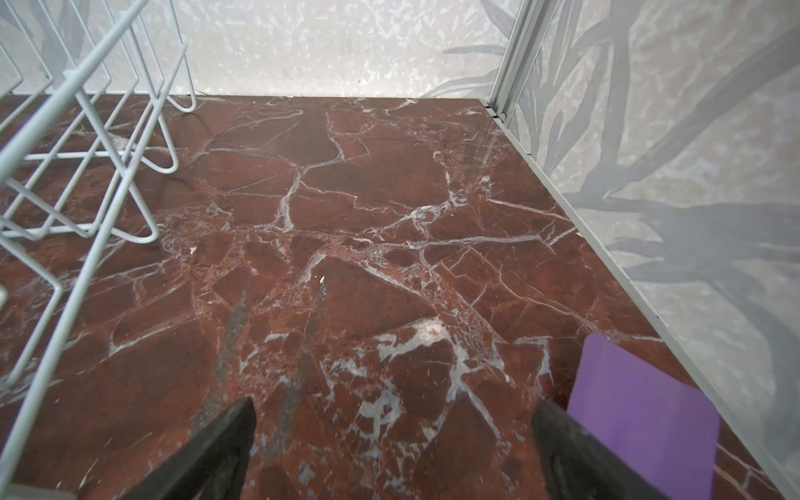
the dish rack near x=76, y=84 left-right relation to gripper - left
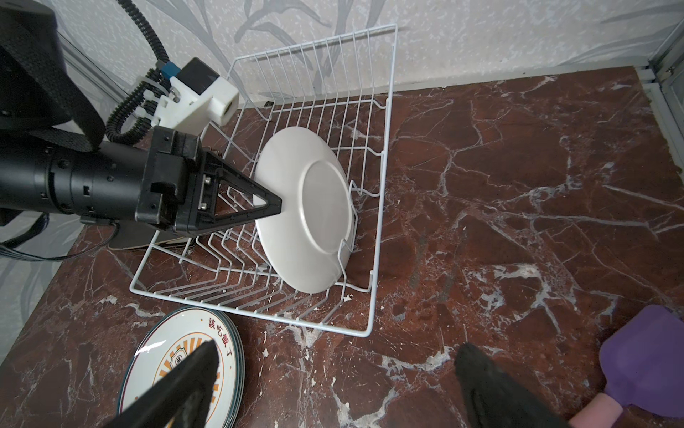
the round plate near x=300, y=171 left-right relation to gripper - left
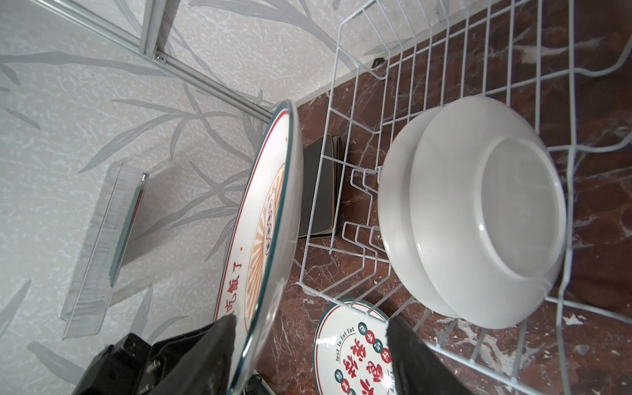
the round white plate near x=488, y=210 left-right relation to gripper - right
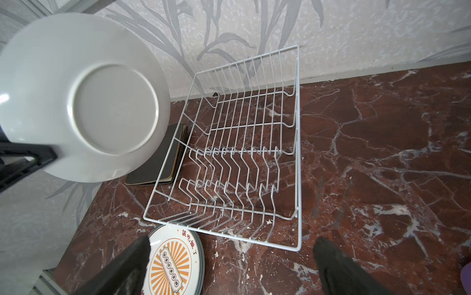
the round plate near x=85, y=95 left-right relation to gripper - left
